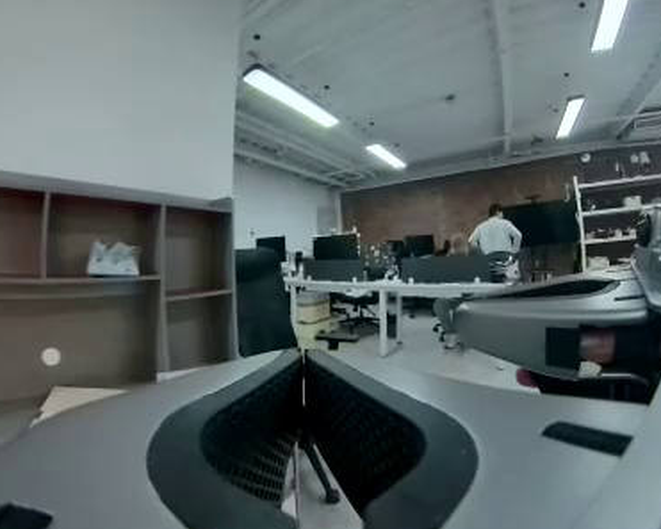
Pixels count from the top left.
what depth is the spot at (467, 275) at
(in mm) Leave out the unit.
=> 2291
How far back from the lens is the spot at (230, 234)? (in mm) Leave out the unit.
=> 891
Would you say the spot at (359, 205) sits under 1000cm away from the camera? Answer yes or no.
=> yes
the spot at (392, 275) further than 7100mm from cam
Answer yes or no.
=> no
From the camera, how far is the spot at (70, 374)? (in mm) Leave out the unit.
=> 550
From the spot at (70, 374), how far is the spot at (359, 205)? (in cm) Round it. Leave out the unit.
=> 502
